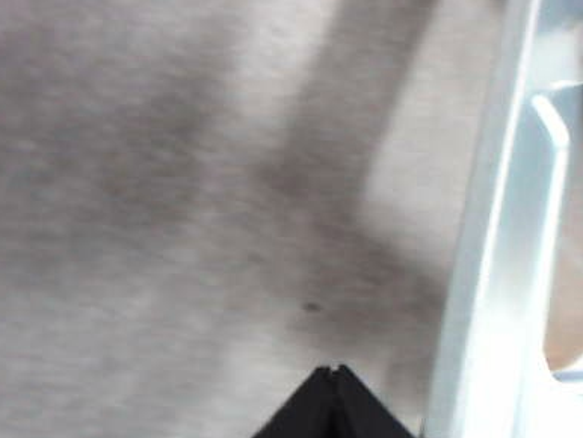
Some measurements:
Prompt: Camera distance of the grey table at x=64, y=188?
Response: 13.0 cm

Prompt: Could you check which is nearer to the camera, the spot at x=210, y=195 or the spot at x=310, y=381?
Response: The spot at x=310, y=381

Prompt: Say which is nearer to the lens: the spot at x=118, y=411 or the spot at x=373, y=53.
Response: The spot at x=118, y=411

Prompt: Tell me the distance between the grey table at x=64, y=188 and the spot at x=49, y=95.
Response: 1.7 cm

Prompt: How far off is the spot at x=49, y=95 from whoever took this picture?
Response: 12.6 cm

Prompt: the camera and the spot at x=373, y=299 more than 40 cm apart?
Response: No

